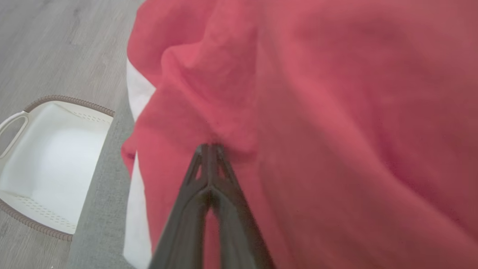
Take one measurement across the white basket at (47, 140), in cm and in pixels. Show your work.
Actual span ≈ 24.9 cm
Opposite edges: (21, 220), (62, 96)
Span in pixels = √((62 - 21)² + (220 - 96)²) = 131 px
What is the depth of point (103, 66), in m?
0.692
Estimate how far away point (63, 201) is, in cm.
45.7
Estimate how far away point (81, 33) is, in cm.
75.7
